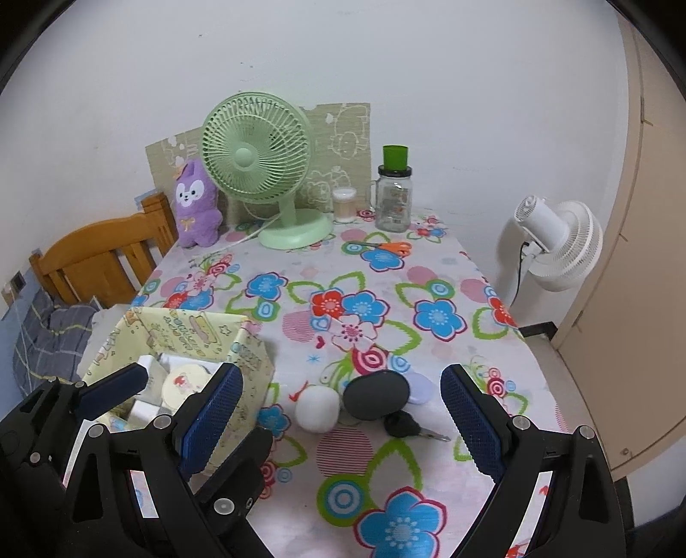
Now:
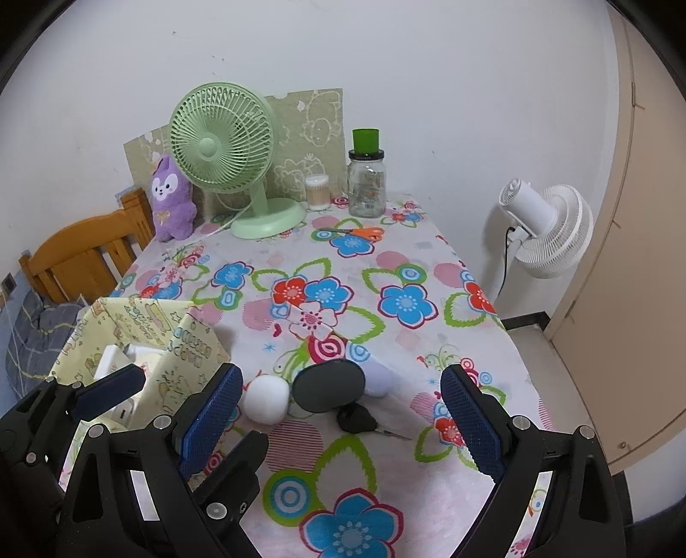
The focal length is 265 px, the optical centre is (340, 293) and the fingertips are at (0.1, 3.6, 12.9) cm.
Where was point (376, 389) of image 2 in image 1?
[418, 398]
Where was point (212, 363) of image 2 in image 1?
[261, 375]
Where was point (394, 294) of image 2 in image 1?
[427, 308]
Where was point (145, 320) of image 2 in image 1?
[187, 331]
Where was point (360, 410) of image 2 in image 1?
[405, 416]
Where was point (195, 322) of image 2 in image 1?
[250, 336]
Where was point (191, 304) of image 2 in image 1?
[243, 318]
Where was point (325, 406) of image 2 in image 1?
[374, 414]
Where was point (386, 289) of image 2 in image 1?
[419, 304]
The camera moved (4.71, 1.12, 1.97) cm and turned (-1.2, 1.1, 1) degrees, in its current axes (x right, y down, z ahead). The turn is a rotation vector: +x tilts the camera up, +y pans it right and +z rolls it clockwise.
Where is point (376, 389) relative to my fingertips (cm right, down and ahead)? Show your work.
Same point in image 1: (418, 398)
Lens distortion: too large to triangulate
Depth by eye ~ 25.4 cm
Right of the camera ~ 3.6 cm
Down from the camera ~ 9.7 cm
From the fingertips = (right, down, depth) - fingertips = (3.6, 9.7, 25.4) - (0.1, 3.6, 12.9) = (3.5, 6.1, 12.5) cm
Is that point where the fingertips would close? no
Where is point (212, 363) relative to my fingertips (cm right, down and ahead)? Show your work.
Same point in image 1: (261, 375)
Lens distortion: too large to triangulate
Depth by eye ~ 25.5 cm
Right of the camera ~ -13.9 cm
Down from the camera ~ 7.5 cm
From the fingertips = (right, down, depth) - fingertips = (-13.9, 7.5, 25.5) - (0.1, 3.6, 12.9) = (-14.0, 3.9, 12.6) cm
Is that point where the fingertips would close? no
